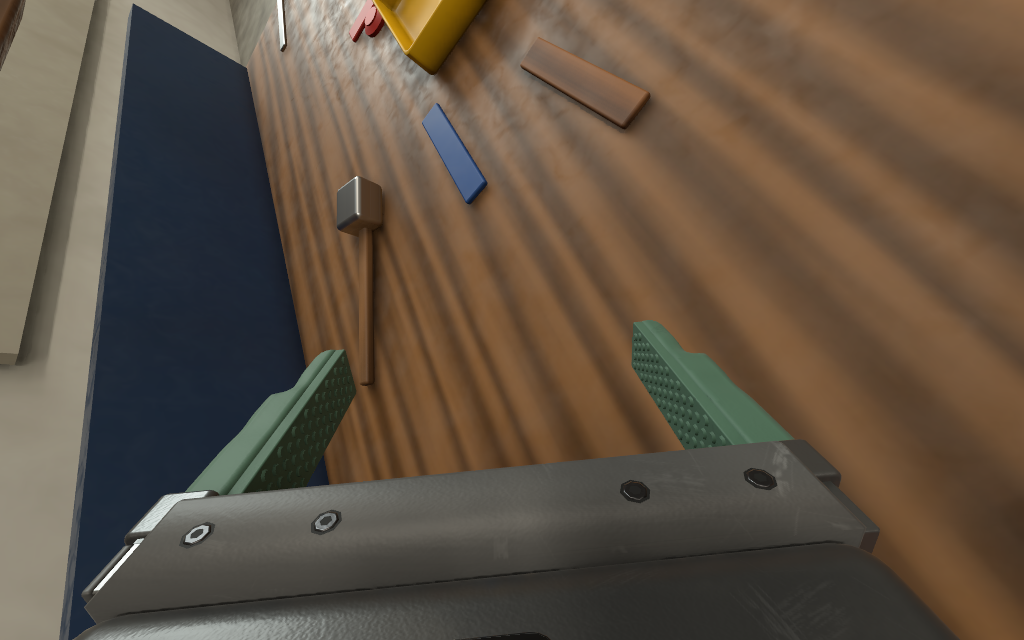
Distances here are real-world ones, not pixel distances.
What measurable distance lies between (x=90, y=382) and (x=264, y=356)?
0.193 meters

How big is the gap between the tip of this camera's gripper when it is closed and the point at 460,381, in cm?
30.7

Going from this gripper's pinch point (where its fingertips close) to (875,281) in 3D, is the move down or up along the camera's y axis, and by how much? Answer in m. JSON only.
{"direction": "up", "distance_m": 0.039}

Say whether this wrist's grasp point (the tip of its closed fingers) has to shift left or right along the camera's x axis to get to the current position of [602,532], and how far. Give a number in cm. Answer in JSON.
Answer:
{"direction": "right", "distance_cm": 2.1}

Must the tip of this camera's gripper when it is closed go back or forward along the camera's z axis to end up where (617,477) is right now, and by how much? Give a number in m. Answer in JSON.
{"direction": "back", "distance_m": 0.093}

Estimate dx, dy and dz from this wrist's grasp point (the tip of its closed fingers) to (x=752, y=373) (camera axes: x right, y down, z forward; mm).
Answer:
(176, 23, 125)

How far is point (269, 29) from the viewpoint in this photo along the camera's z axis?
112.0 centimetres

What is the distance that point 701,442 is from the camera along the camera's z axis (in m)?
0.109

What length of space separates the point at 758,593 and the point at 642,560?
14 millimetres

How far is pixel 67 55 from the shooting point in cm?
291.9

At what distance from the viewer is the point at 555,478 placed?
71 mm

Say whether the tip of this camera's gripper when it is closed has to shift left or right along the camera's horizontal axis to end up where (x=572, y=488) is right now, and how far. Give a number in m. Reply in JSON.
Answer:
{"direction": "right", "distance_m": 0.018}

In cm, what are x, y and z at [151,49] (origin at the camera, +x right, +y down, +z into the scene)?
(-82.1, -61.6, 93.7)

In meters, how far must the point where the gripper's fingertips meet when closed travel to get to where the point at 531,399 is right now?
0.245

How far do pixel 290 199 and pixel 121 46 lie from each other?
448.6cm

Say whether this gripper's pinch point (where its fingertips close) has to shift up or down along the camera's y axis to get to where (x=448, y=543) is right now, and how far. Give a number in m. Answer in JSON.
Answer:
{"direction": "down", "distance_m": 0.018}

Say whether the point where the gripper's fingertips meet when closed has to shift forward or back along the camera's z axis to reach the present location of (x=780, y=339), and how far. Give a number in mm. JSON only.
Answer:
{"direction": "forward", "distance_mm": 118}

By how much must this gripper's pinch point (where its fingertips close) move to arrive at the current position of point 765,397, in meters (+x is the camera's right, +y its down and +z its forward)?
(0.181, 0.038, 0.118)

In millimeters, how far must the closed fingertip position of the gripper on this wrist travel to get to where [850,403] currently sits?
237

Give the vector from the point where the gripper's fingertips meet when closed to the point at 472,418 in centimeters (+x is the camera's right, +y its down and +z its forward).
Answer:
(-3.5, 9.1, 27.8)
